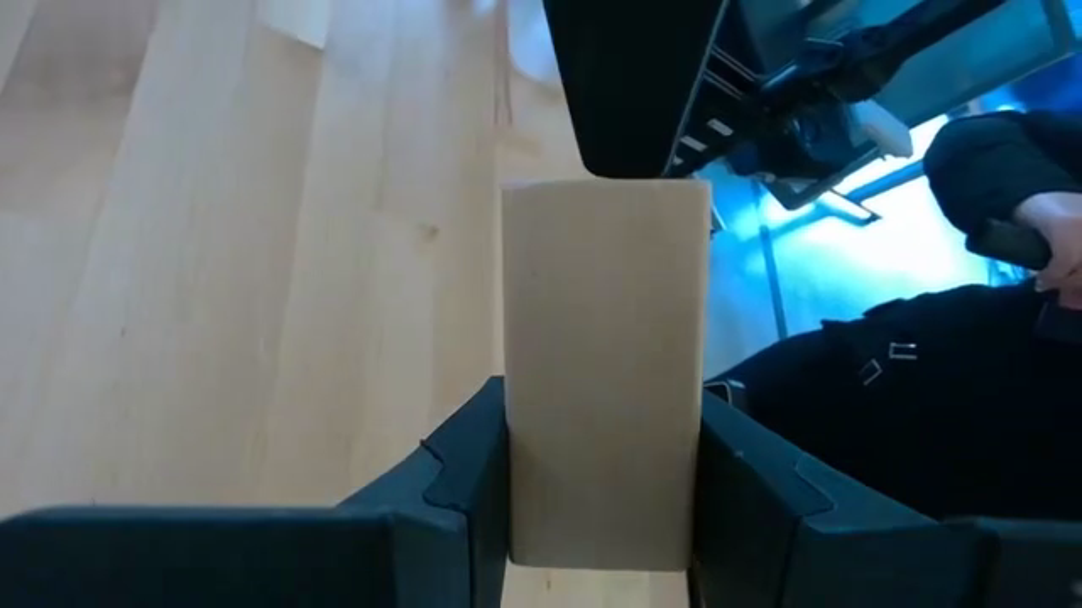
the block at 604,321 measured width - 3.1 cm
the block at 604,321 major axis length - 6.4 cm
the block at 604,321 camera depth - 8.6 cm
